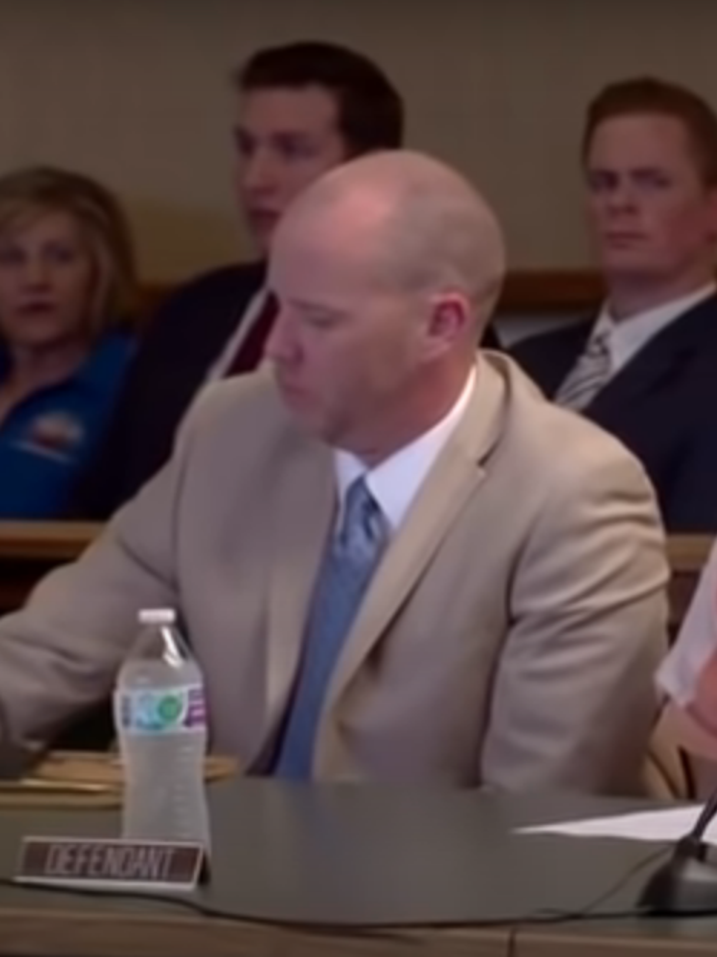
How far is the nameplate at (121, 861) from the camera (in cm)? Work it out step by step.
Edge pixels: (19, 859), (203, 866)
True size ~ 14.3 cm
Size in pixels = sqrt((203 - 19)**2 + (866 - 859)**2) = 184 px
Focal length ~ 7700 px
Distance = focal length * true size / size in pixels = 7700 * 14.3 / 184 = 598.4 cm
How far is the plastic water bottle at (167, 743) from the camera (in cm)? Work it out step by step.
Edge pixels: (160, 607), (164, 840)
True size ~ 19.2 cm
Size in pixels = sqrt((164 - 160)**2 + (840 - 607)**2) = 233 px
Distance = focal length * true size / size in pixels = 7700 * 19.2 / 233 = 634.5 cm
